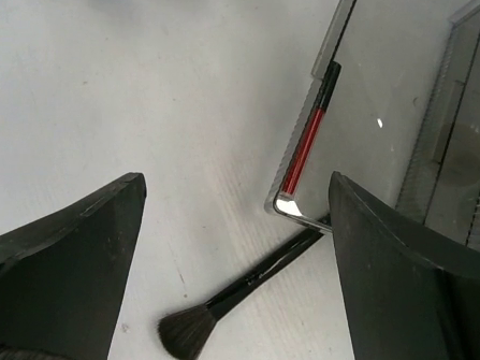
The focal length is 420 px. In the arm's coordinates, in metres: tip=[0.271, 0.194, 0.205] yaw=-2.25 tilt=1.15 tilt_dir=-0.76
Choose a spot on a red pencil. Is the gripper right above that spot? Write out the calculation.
Red pencil: pixel (309, 138)
Spot straight below the gripper: (204, 218)
Offset right in the picture ≈ 0.065 m
Offset up in the picture ≈ 0.051 m
Picture right, in the arm's axes = (cos(yaw), sin(yaw)) = (cos(-2.25), sin(-2.25)) = (-0.628, -0.778)
Picture up, in the arm's axes = (-sin(yaw), cos(yaw)) = (0.778, -0.628)
Move = offset right × picture right + offset up × picture up = 0.065 × (-0.628, -0.778) + 0.051 × (0.778, -0.628) = (-0.001, -0.083) m
Target = tip + move = (0.271, 0.194) + (-0.001, -0.083) = (0.270, 0.111) m
Distance to move = √((-0.001)² + (-0.083)²) = 0.083 m
Lined up (within 0.02 m)? 0.083 ≥ 0.02, so no
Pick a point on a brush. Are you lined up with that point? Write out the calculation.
Brush: pixel (237, 292)
Spot straight below the gripper: (204, 218)
Offset right in the picture ≈ 0.025 m
Offset up in the picture ≈ -0.055 m
Picture right, in the arm's axes = (cos(yaw), sin(yaw)) = (cos(-2.25), sin(-2.25)) = (-0.628, -0.778)
Picture up, in the arm's axes = (-sin(yaw), cos(yaw)) = (0.778, -0.628)
Move = offset right × picture right + offset up × picture up = 0.025 × (-0.628, -0.778) + (-0.055) × (0.778, -0.628) = (-0.058, 0.015) m
Target = tip + move = (0.271, 0.194) + (-0.058, 0.015) = (0.213, 0.209) m
Distance to move = √((-0.058)² + 0.015²) = 0.060 m
Lined up (within 0.02 m)? 0.060 ≥ 0.02, so no
